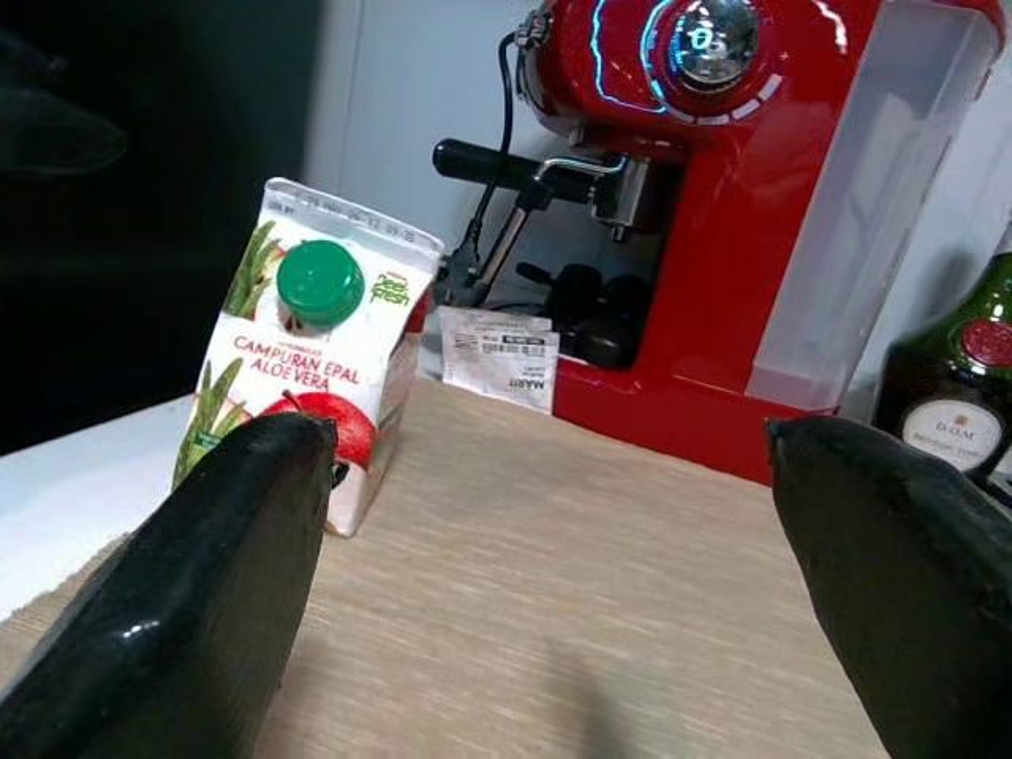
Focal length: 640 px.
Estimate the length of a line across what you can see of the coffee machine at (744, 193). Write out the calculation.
Real size ≈ 26.5 cm
Opposite edges: (518, 90), (898, 263)
Size in pixels = √((898 − 518)² + (263 − 90)²) = 418 px
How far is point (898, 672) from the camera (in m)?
0.072
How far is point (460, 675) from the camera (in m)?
0.185
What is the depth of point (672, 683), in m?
0.203
